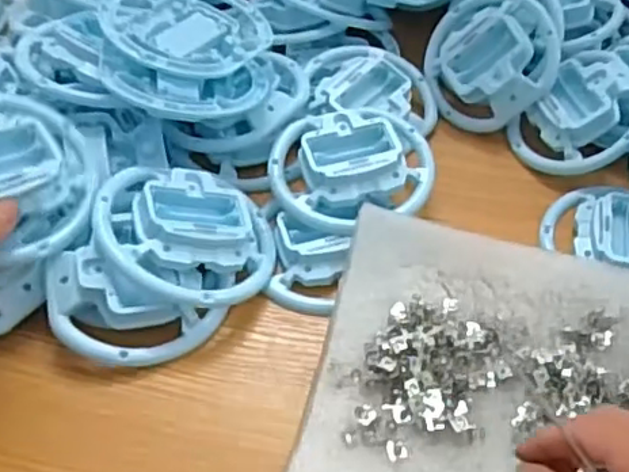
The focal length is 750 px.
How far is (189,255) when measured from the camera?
429 millimetres

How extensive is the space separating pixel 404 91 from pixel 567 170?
0.417 ft

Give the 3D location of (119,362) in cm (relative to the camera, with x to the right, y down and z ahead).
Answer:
(-10.1, 6.7, 42.3)

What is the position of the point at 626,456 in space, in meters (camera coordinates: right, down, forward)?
(0.126, 0.089, 0.292)

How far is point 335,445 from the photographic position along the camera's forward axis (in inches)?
15.19

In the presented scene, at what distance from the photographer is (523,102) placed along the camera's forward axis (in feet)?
1.697

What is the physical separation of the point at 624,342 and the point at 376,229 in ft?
0.522

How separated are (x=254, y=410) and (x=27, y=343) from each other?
13.3cm

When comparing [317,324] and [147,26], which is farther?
[147,26]

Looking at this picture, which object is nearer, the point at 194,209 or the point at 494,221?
the point at 194,209

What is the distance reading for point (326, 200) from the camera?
466 mm

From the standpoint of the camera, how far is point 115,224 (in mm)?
437

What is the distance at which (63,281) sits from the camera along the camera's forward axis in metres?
0.430

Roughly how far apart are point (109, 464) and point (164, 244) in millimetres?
114

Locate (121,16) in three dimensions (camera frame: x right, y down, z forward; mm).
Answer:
(-119, -137, 494)

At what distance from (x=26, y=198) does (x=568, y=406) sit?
1.019 feet

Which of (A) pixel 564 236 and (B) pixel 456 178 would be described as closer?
(A) pixel 564 236

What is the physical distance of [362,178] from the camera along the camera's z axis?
46.6 centimetres

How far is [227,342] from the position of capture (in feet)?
1.457

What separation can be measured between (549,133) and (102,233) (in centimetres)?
29.6

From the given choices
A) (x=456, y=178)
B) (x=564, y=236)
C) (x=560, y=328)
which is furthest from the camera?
(x=456, y=178)

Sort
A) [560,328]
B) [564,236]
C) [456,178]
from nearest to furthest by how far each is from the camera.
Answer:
[560,328]
[564,236]
[456,178]

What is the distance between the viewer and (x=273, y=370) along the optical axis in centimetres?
43.2
